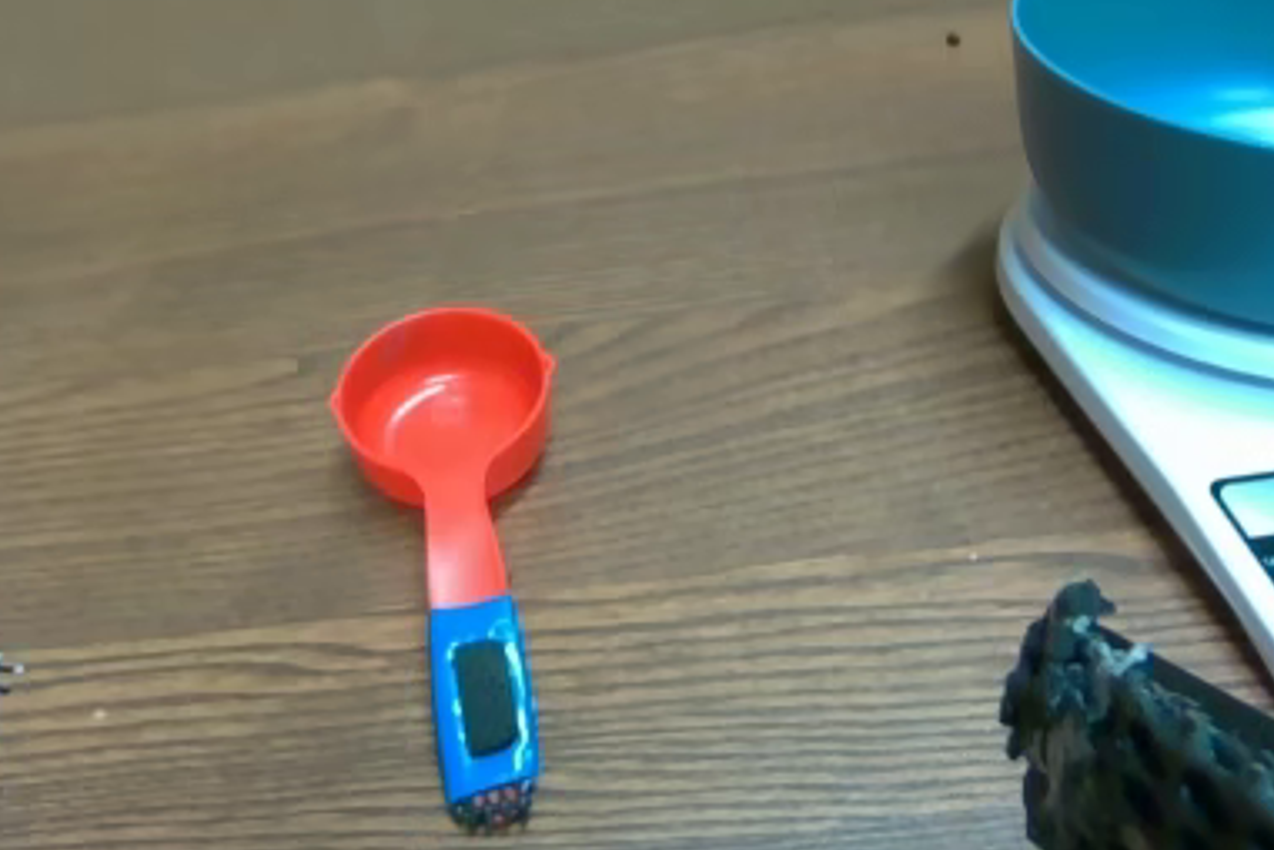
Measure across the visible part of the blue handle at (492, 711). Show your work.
Real span ≈ 2.3 cm
Edge pixels: (434, 719), (534, 706)
Apparent span = √((534 - 434)² + (719 - 706)²) = 101 px
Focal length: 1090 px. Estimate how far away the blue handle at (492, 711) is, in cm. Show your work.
Distance = focal length × real span / apparent span = 1090 × 2.3 / 101 = 24.8 cm
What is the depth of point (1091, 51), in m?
0.359
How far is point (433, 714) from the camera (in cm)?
26.3
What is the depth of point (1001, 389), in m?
0.334
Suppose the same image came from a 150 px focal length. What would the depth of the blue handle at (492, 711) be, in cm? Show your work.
Distance = focal length × real span / apparent span = 150 × 2.3 / 101 = 3.4 cm
